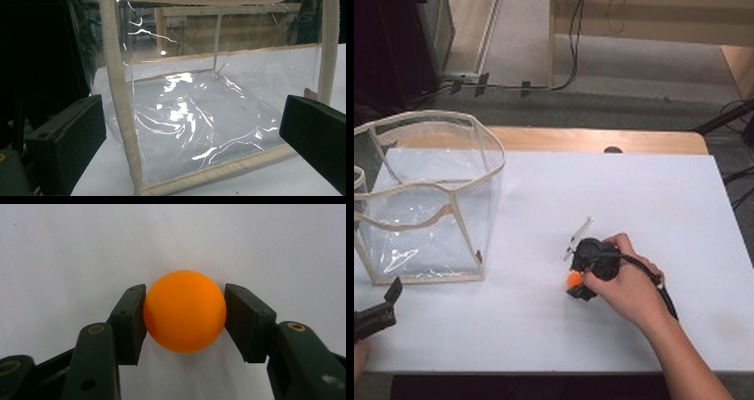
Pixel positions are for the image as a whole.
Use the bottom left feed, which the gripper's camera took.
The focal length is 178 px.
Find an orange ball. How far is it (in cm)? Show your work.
Pixel: (185, 311)
Opposite edges: (143, 312), (226, 312)
Span in the image = 226 − 143 = 83 px
True span ≈ 3.7 cm
Depth = focal length × true span ÷ span in the image = 178 × 3.7 ÷ 83 = 7.9 cm
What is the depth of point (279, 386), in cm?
6.4
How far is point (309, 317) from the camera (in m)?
0.107
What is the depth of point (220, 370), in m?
0.109
